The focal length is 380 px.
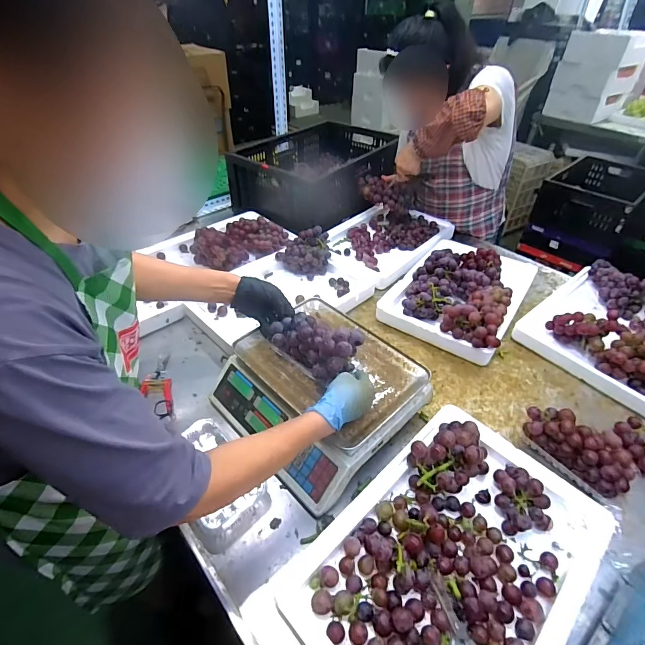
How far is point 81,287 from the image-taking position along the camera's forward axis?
1.311 ft

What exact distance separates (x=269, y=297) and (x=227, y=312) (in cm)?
29.3

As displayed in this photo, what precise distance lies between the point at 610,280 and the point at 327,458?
966 millimetres

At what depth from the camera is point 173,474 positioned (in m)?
0.393

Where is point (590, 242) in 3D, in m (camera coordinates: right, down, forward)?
(1.392, -0.415, 1.969)

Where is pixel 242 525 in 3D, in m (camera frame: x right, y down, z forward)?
(-0.129, 0.329, 0.615)

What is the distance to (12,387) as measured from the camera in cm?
28.6

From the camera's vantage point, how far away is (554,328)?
94.6 centimetres

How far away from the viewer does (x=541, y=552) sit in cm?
57.8

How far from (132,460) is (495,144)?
1346mm

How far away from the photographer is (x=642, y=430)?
742 millimetres

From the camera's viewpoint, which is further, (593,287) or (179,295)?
(593,287)

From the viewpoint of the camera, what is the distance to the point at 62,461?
1.142 ft

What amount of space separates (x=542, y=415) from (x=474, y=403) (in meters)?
0.134

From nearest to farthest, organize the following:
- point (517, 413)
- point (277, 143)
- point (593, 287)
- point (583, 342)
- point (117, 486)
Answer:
point (117, 486) → point (517, 413) → point (583, 342) → point (593, 287) → point (277, 143)

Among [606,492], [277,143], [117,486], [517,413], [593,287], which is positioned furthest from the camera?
[277,143]

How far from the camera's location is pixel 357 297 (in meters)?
1.053

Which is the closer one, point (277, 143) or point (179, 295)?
point (179, 295)

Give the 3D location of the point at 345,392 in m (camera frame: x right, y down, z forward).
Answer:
(0.034, 0.104, 0.566)

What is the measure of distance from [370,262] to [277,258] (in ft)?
0.962

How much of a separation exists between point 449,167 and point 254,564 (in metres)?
1.263

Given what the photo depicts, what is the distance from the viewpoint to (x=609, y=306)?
1038 mm

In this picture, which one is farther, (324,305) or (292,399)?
(324,305)
